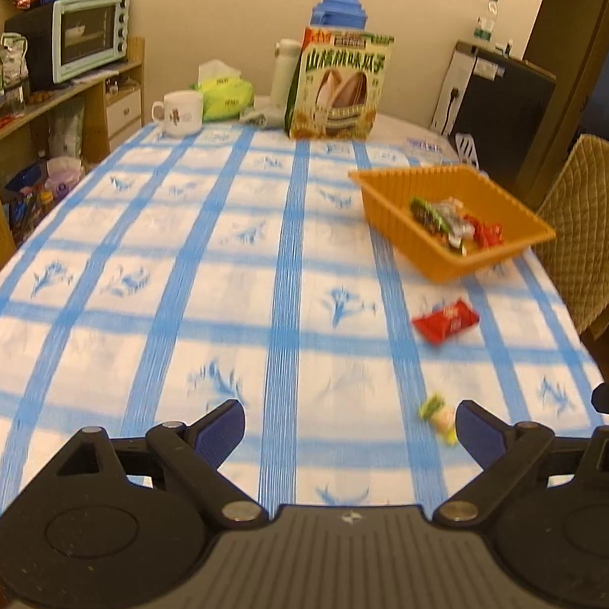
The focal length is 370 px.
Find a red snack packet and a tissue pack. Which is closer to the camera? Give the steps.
Red snack packet: pixel (445, 320), depth ≈ 38.4 cm
Tissue pack: pixel (223, 95), depth ≈ 70.2 cm
Compare the depths: 38.4 < 70.2
Closer: red snack packet
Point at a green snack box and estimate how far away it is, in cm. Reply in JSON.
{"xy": [340, 84], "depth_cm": 64.6}
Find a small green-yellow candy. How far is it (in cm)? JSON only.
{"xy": [438, 417], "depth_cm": 31.8}
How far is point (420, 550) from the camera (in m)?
0.050
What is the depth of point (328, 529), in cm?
5.5
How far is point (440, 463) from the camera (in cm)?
29.6
